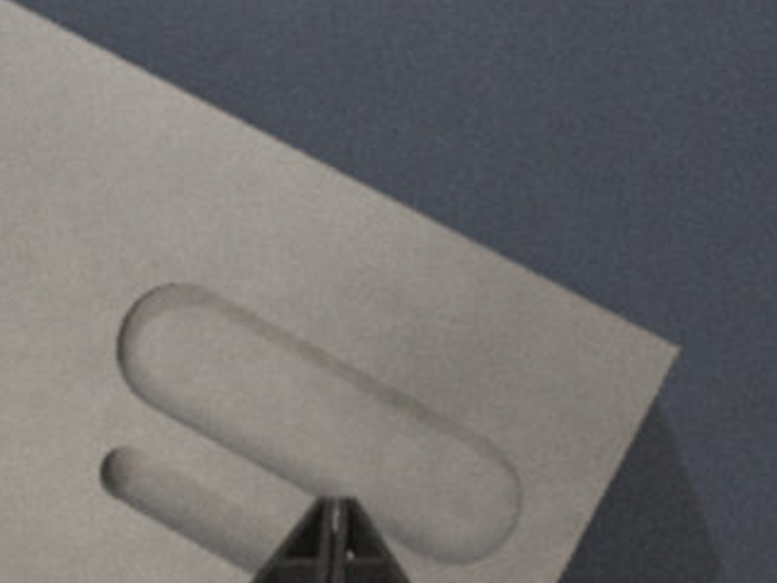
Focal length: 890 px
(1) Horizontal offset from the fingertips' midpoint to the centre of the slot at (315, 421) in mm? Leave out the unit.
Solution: 16
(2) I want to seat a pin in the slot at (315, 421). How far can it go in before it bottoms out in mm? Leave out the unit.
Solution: 4
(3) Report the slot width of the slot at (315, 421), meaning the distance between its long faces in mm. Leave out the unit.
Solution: 28
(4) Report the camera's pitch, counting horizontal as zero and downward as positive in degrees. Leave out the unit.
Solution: 87
